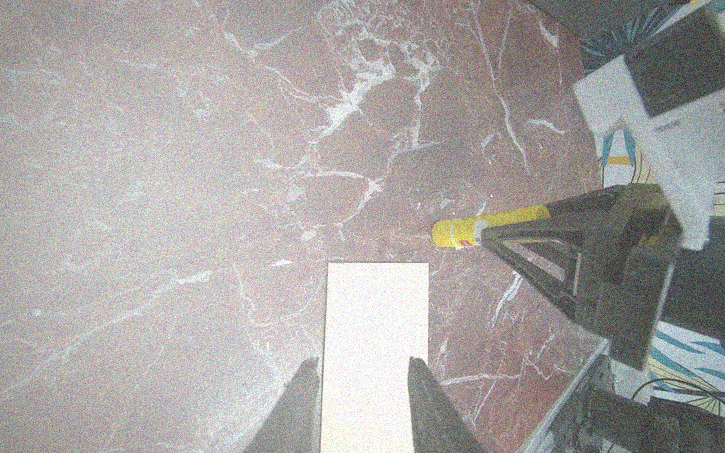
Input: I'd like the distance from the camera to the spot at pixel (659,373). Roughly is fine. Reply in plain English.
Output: The depth is 57 cm.
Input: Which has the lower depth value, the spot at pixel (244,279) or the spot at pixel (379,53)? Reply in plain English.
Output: I'd say the spot at pixel (244,279).
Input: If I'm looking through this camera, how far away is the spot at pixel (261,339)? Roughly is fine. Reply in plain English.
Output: Somewhere near 17 cm.
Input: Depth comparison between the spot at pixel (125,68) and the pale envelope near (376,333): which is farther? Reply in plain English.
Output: The more distant is the pale envelope near (376,333).
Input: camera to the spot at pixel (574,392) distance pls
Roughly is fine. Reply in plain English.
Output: 39 cm, roughly.
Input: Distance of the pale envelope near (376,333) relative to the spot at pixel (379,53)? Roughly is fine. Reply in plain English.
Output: Looks like 24 cm.
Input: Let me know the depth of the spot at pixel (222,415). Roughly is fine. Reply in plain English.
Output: 16 cm, roughly.
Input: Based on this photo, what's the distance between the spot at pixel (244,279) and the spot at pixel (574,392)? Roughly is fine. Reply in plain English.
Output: Roughly 51 cm.
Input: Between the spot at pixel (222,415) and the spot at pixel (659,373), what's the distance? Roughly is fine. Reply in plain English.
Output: I get 88 cm.
